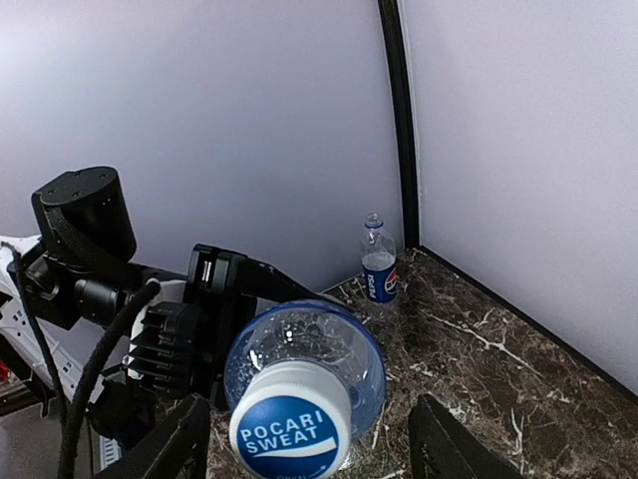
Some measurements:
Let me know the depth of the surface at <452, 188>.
69.0 cm
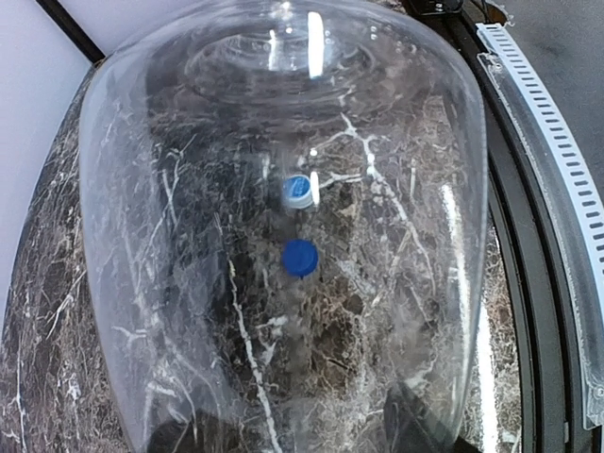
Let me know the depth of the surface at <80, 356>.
31.0 cm
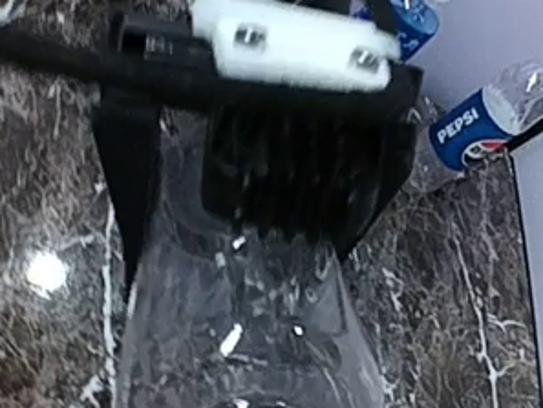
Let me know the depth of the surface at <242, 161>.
11.3 cm
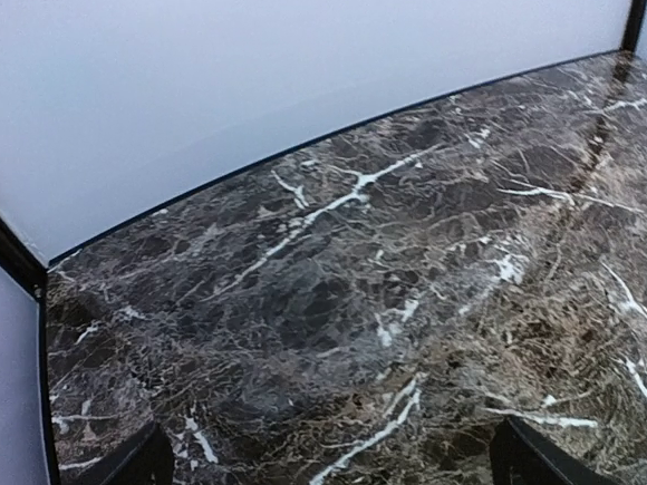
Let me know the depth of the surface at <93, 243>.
36.6 cm
